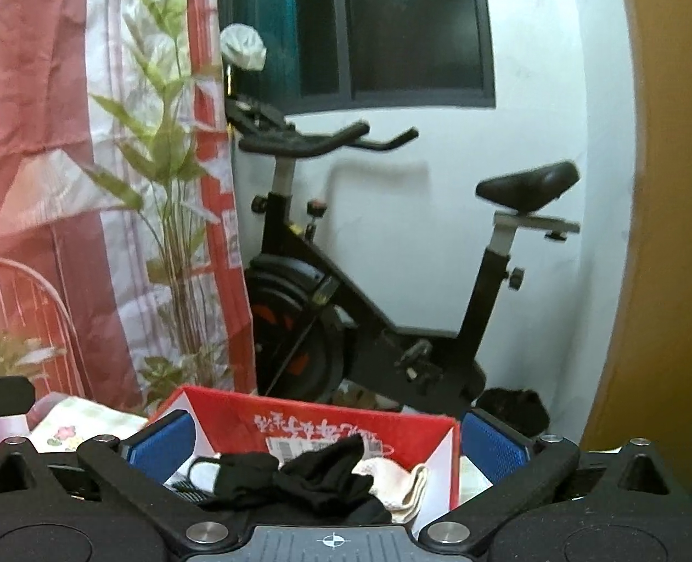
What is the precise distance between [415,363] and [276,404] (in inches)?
19.66

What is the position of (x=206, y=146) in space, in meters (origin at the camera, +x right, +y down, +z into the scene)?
(-0.322, -0.321, 0.887)

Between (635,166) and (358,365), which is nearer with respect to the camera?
(635,166)

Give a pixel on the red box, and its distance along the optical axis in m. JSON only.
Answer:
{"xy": [292, 420], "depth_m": 0.404}

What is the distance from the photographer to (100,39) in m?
0.57

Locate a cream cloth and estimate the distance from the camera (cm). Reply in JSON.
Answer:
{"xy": [403, 484], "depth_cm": 31.3}

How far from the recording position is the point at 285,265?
1.11 meters

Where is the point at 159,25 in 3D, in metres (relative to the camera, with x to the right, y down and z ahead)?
(-0.389, -0.563, 0.692)

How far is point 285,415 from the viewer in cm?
40.5

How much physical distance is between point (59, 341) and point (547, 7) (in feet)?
4.70

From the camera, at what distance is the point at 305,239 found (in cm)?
109.0

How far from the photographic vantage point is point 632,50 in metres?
0.44

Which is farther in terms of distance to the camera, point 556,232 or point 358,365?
point 358,365

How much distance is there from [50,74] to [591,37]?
1183 mm

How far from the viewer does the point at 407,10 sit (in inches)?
45.66

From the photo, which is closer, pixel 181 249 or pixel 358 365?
pixel 181 249

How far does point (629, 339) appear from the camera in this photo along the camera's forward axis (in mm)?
525

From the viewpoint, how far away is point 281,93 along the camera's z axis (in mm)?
1466

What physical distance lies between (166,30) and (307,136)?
457mm
